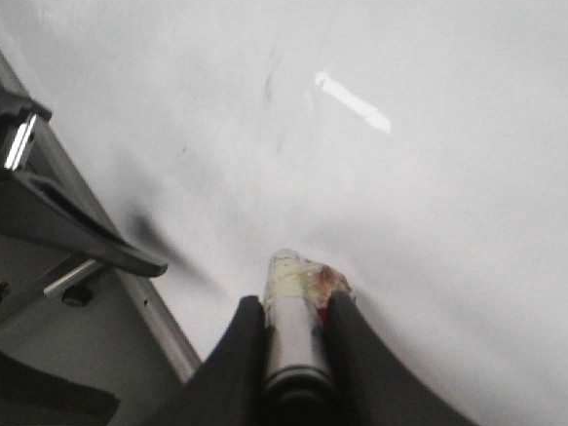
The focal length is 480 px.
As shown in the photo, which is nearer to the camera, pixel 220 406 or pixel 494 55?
pixel 220 406

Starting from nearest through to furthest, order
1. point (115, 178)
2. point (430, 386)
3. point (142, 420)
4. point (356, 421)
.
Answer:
point (356, 421)
point (430, 386)
point (142, 420)
point (115, 178)

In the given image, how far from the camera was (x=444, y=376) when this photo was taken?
19.0 cm

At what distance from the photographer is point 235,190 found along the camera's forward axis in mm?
261

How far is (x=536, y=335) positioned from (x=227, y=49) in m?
0.205

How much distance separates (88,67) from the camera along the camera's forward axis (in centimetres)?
37.3

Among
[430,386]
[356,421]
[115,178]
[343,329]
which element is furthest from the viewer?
[115,178]

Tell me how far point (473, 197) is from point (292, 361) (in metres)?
0.121

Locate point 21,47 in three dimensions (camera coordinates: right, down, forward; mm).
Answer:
(-245, -155, 453)

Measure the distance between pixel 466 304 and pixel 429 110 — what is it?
7.7 centimetres

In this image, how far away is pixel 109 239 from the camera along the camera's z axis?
0.225 m

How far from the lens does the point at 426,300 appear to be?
7.62 inches

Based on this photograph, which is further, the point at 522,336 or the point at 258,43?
the point at 258,43

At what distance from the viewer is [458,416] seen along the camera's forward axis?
6.6 cm

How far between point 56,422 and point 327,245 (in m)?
0.139

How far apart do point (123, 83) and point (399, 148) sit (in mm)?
225

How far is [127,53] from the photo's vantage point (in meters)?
0.335

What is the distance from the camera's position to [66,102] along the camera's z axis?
0.392 metres

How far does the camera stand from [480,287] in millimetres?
179

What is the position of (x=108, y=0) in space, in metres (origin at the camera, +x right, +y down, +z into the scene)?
(-0.128, -0.155, 0.352)

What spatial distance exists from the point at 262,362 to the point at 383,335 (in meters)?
0.131

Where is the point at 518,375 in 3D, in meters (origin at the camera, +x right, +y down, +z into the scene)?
(0.084, 0.058, 0.172)
